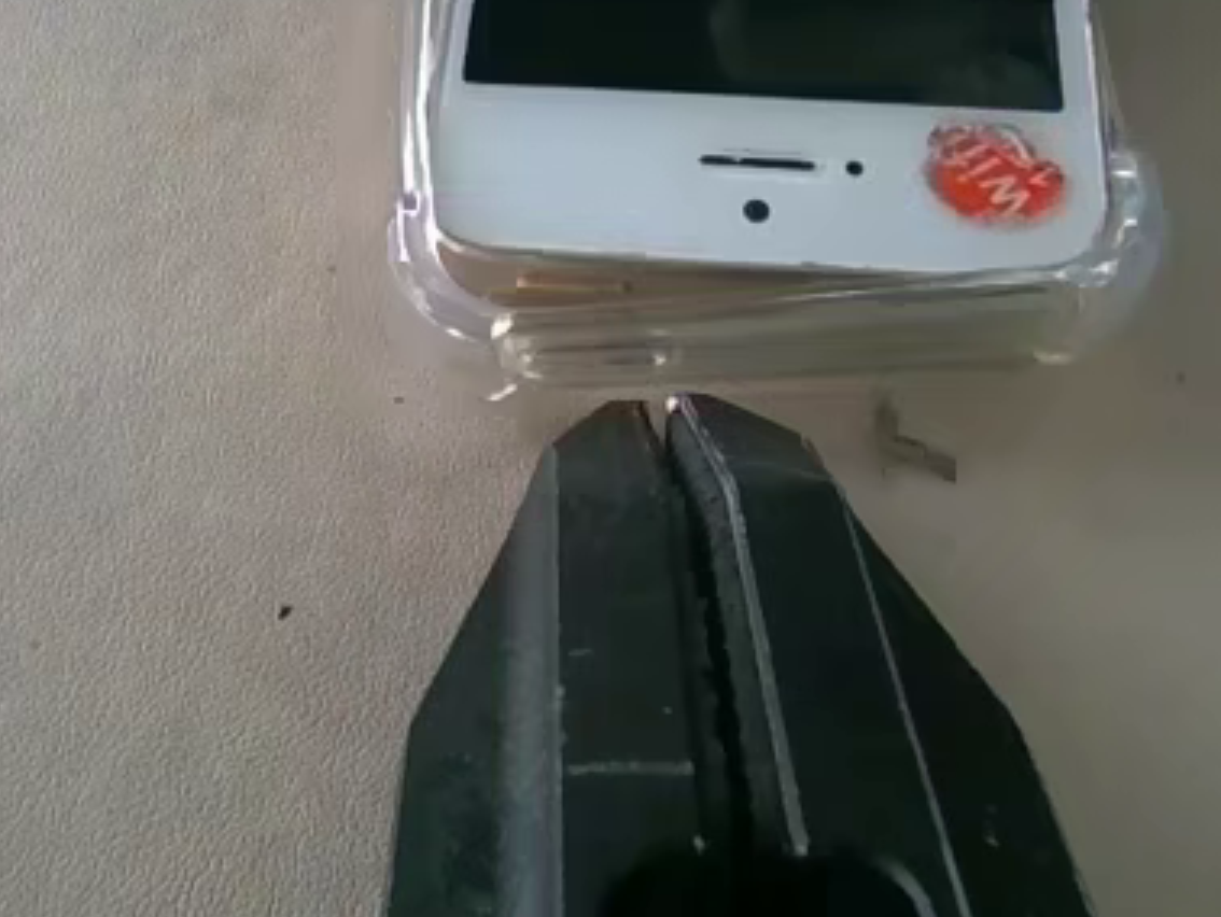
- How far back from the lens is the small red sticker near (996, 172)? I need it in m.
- Roughly 0.102 m.
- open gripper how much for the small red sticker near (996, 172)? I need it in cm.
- Roughly 1.1 cm.
